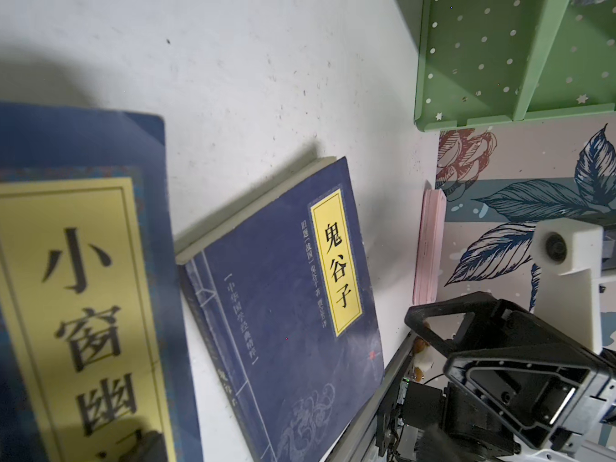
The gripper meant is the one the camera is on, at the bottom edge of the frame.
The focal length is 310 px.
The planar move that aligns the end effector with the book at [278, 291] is 0.4 cm left and 0.3 cm up.
